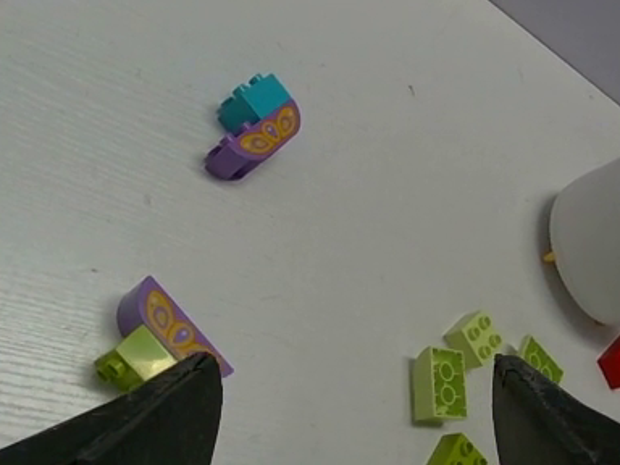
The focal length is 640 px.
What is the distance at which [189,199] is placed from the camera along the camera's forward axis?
1.250ft

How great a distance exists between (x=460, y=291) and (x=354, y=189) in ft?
0.382

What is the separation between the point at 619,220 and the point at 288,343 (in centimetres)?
29.4

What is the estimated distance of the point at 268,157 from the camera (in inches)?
15.85

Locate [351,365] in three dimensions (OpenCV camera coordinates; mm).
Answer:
(27, 86, 402)

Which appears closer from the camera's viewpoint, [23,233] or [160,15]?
[23,233]

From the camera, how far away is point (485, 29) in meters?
0.630

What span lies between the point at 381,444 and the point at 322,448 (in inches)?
1.81

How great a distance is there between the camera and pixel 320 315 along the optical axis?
1.322ft

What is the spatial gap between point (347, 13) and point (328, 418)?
319 millimetres

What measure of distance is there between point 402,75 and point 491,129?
108 mm

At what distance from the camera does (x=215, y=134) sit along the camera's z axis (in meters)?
0.408

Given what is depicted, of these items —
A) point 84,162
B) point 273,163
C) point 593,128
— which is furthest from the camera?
point 593,128

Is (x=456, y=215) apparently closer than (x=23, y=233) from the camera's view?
No

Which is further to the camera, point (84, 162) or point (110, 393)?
point (84, 162)

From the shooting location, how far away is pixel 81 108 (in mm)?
365

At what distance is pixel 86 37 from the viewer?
15.04 inches

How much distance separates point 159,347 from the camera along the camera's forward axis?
30.5 centimetres

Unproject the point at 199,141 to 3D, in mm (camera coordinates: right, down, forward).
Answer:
(-66, -54, 399)

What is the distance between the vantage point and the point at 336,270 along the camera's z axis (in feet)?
1.385

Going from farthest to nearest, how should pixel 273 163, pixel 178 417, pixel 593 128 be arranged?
pixel 593 128 → pixel 273 163 → pixel 178 417

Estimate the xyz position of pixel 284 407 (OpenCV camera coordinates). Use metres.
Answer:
(-0.014, 0.102, 0.365)

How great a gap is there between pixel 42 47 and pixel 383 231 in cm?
23.8
